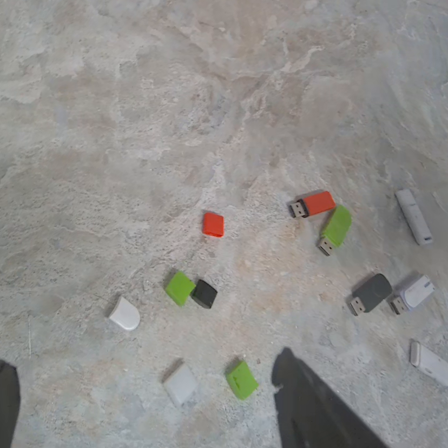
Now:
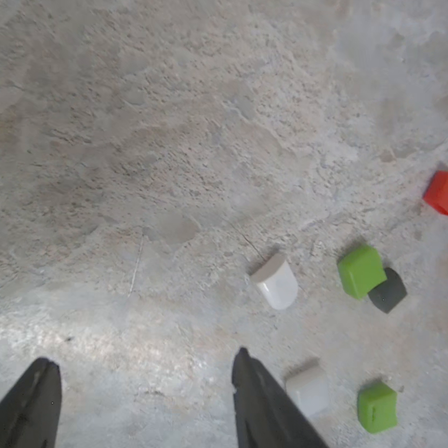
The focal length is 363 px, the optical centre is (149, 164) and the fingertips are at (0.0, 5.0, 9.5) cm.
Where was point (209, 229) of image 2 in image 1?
[69, 297]
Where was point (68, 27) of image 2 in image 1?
out of view
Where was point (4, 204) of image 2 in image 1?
out of view
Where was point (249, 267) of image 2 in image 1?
[105, 312]
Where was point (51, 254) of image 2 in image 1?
out of view
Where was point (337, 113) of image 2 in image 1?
[125, 208]
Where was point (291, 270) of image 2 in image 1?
[130, 303]
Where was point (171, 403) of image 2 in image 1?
[83, 427]
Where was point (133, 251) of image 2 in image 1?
[25, 327]
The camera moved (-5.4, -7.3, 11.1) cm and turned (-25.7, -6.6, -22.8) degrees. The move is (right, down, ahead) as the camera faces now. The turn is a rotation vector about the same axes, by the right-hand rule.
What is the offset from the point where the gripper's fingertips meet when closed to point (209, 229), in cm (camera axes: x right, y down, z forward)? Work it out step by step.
Same point in image 1: (69, 297)
Lens distortion: small
Without the rotation = (69, 297) rotated by (25.7, 6.6, 22.8) degrees = (103, 101)
Disparity in y = 101 - 229 = -128 px
Pixels from centre = 101 - 164 = -63 px
Depth = (focal length * move down - pixels from centre * move ahead) / disparity = (363 * (-7.3) - (-63) * 11.1) / (-128) = (-2649.9 - (-699.3)) / (-128) = -1950.6 / (-128) = 15.2 cm
Right of the camera ~ 2.5 cm
Down from the camera ~ 2.5 cm
Offset = (right, down, depth) - fingertips = (2.5, 2.5, 15.2) - (0.0, 5.0, 9.5) = (2.5, -2.5, 5.7) cm
Is that point where the fingertips would close? no
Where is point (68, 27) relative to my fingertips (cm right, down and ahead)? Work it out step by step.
Same point in image 1: out of view, so can't triangulate
Estimated depth ~ 11.8 cm
Right of the camera ~ -2.6 cm
Down from the camera ~ -4.2 cm
Offset = (right, down, depth) - fingertips = (-2.6, -4.2, 11.8) - (0.0, 5.0, 9.5) = (-2.6, -9.2, 2.3) cm
Is that point where the fingertips would close? no
